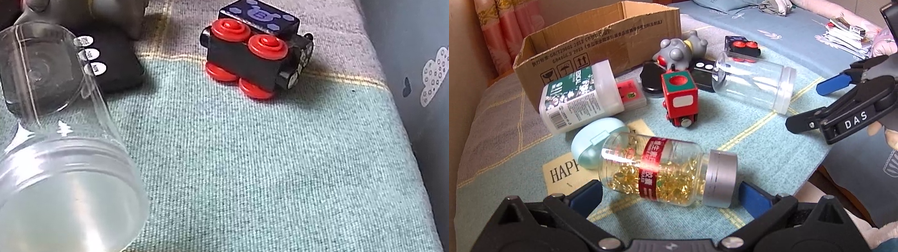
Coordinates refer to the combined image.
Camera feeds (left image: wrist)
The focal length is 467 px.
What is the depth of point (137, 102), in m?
0.22
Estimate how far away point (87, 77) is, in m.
0.17
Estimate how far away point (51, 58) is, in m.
0.16
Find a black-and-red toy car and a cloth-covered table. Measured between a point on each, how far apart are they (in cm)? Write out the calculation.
Black-and-red toy car: at (257, 54), depth ≈ 20.7 cm
Cloth-covered table: at (238, 179), depth ≈ 19.1 cm
Difference across the image ≈ 5.9 cm
Depth difference = 20.7 − 19.1 = 1.6 cm
Straight-line distance = √(difference across the image² + depth difference²) = √(5.9² + 1.6²) = 6.1 cm
